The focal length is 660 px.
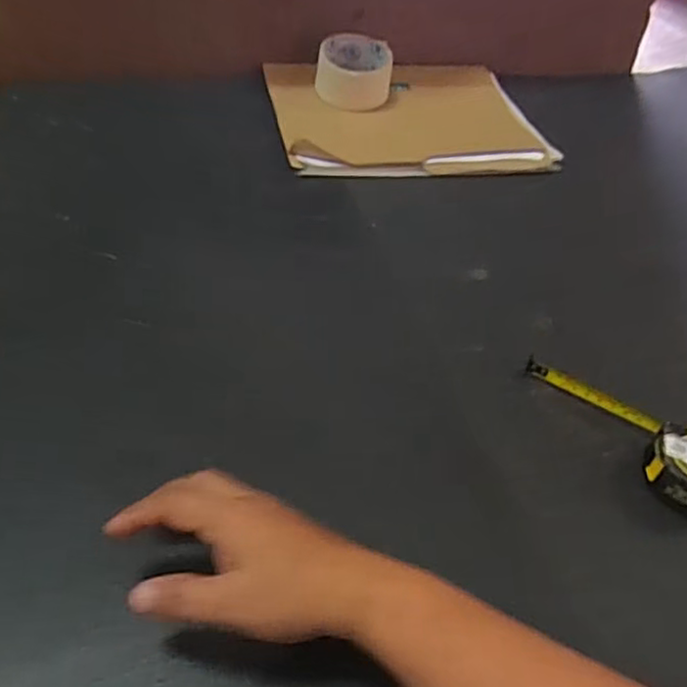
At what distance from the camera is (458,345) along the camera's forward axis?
1.750ft

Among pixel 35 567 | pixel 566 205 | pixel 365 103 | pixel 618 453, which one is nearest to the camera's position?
pixel 35 567

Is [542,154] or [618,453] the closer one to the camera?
[618,453]

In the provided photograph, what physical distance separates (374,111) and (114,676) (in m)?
0.64

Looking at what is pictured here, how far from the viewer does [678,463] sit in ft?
1.41

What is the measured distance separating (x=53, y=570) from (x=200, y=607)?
12.7 cm

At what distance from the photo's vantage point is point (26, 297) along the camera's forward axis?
20.28 inches

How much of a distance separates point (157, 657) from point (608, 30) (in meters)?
0.95

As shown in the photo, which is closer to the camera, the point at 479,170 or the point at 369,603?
the point at 369,603

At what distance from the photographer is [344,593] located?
11.82 inches

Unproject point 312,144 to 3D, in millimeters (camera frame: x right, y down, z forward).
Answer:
(-32, -208, 686)

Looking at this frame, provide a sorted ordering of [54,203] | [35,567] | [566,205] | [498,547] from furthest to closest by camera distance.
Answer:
[566,205] > [54,203] > [498,547] > [35,567]

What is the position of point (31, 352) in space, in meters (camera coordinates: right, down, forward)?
(-0.228, 0.007, 0.480)

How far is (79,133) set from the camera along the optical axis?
0.69 metres

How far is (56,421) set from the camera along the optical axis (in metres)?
0.45

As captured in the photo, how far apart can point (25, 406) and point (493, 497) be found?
32.5cm

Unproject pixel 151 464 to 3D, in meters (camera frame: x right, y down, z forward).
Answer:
(-0.125, 0.079, 0.429)

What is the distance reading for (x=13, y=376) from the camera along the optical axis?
46.3 cm

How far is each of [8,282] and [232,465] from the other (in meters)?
0.25

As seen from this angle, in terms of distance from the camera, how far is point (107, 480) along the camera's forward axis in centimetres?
42.3

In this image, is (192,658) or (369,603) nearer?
(369,603)

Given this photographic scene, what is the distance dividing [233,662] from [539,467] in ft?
0.78

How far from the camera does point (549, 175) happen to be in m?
0.73
